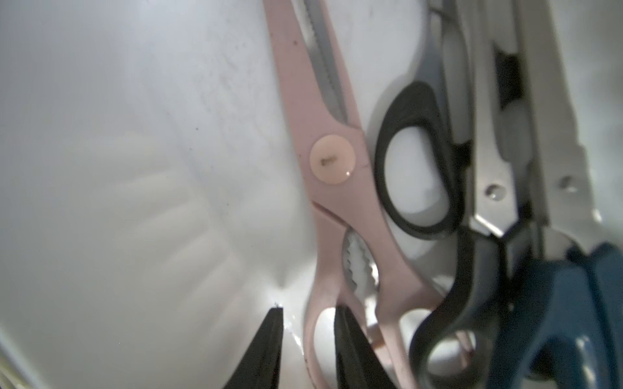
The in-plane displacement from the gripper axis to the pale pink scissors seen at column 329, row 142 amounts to 0.3 inches to the right and 2.7 inches up.
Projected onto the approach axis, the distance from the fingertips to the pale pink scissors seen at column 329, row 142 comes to 0.6 inches.
